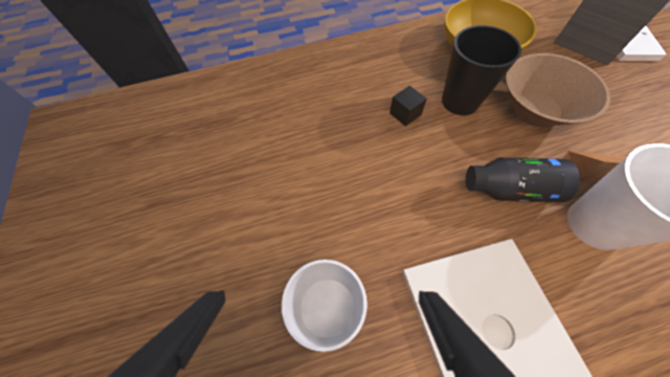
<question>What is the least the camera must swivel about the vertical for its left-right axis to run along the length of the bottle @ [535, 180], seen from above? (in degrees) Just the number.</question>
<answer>3</answer>
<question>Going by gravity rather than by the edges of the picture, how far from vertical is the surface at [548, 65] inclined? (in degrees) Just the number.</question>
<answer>33</answer>
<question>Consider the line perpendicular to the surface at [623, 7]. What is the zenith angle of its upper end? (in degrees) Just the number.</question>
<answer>90</answer>
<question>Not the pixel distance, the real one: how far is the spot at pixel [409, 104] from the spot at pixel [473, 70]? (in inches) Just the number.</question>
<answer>3</answer>
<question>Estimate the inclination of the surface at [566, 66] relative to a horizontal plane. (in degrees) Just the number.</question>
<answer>58</answer>
